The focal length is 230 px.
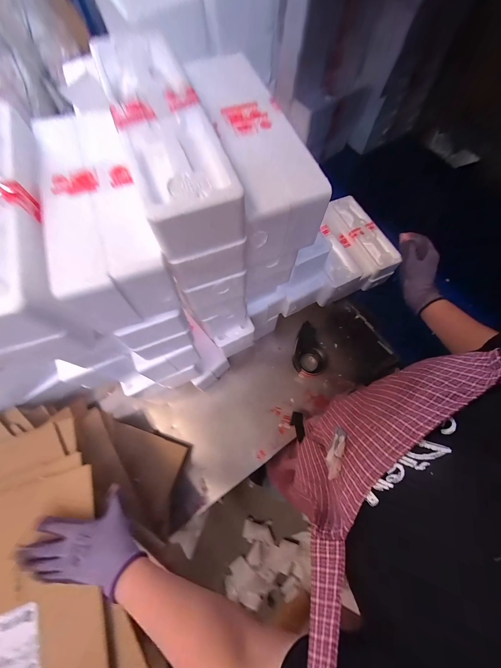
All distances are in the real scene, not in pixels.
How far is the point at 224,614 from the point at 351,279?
65.0cm

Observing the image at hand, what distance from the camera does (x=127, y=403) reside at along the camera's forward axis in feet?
2.331

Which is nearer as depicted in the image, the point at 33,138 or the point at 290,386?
the point at 33,138

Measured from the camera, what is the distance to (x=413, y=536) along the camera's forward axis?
347 millimetres

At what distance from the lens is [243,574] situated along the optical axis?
3.742 ft

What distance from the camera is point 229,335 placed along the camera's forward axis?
1.711 feet

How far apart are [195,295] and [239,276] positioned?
0.065 m

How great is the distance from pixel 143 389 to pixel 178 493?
0.276 metres

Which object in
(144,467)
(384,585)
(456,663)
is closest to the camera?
(456,663)

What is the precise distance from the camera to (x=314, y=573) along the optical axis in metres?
0.198

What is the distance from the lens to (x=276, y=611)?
3.489ft

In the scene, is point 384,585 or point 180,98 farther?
point 384,585

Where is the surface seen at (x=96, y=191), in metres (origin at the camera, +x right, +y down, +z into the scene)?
(-0.178, -0.162, 0.278)

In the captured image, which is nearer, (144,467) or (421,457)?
(421,457)

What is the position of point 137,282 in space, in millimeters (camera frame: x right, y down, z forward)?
(-118, -52, 245)

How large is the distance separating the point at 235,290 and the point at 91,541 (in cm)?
44.5

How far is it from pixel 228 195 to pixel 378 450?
27.9 centimetres

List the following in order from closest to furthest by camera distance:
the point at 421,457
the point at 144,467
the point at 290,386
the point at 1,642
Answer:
the point at 421,457
the point at 1,642
the point at 144,467
the point at 290,386

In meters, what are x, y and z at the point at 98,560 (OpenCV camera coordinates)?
(-0.222, 0.334, 0.325)

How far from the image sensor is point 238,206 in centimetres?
22.4

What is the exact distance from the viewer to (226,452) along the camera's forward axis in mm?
624

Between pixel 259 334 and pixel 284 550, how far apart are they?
127.1 cm

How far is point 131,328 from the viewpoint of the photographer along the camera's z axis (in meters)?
0.306
